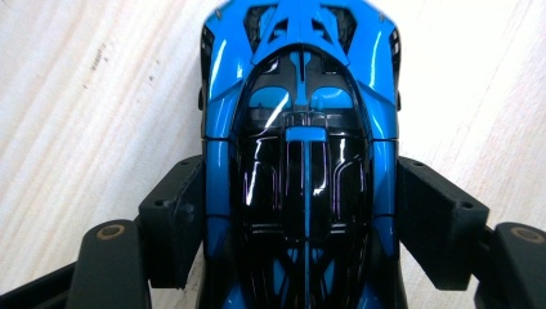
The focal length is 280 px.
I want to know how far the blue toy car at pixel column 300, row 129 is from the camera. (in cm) 8
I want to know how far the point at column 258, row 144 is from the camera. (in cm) 8
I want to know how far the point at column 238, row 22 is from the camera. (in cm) 9
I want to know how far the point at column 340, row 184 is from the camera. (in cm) 8
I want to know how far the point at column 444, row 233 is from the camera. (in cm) 7
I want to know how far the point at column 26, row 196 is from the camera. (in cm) 13
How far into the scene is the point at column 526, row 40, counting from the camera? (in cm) 11
